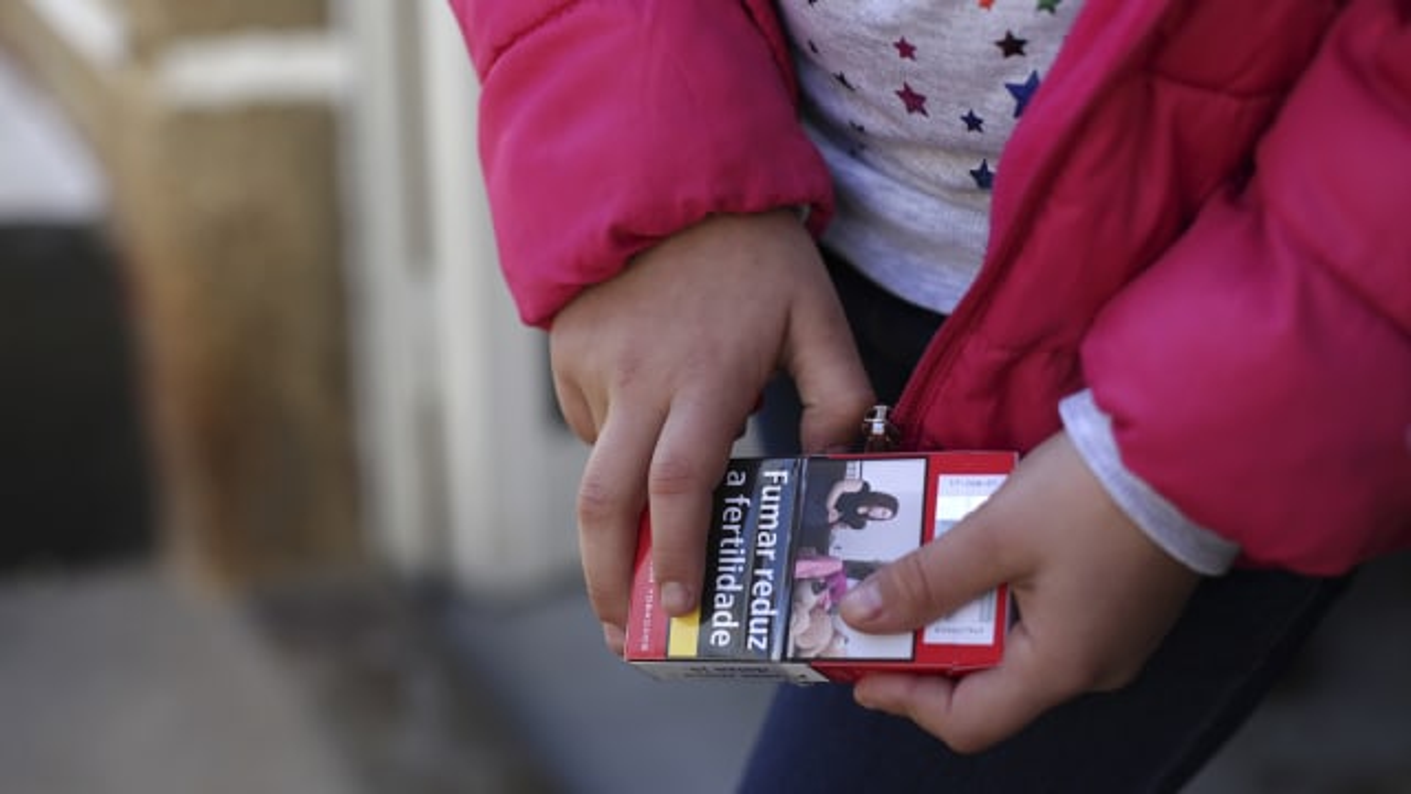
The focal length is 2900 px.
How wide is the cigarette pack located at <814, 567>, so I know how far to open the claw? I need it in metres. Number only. 0.056
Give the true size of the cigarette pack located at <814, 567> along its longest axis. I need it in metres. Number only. 0.101
